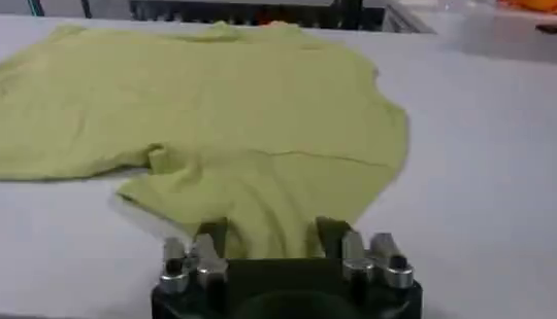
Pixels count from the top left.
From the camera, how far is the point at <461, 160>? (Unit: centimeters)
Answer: 31.7 centimeters
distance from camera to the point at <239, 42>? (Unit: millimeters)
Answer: 541 millimeters
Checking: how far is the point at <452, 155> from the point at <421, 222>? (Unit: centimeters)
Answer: 10.6 centimeters
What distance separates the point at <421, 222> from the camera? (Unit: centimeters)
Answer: 24.7 centimeters
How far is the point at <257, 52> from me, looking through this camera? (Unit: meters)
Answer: 0.510 meters
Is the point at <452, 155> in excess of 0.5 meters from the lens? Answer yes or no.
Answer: no
